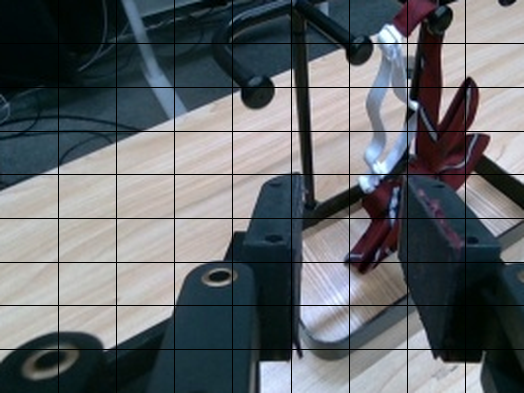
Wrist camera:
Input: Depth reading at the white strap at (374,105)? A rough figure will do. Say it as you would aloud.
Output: twenty-three centimetres
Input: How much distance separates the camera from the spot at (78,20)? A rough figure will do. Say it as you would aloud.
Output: one hundred seventy-six centimetres
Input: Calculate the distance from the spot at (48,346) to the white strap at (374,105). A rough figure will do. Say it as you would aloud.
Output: twenty centimetres
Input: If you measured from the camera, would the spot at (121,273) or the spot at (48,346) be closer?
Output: the spot at (48,346)
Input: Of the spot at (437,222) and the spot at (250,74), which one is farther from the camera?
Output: the spot at (250,74)
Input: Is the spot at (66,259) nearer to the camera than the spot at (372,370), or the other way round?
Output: the spot at (372,370)
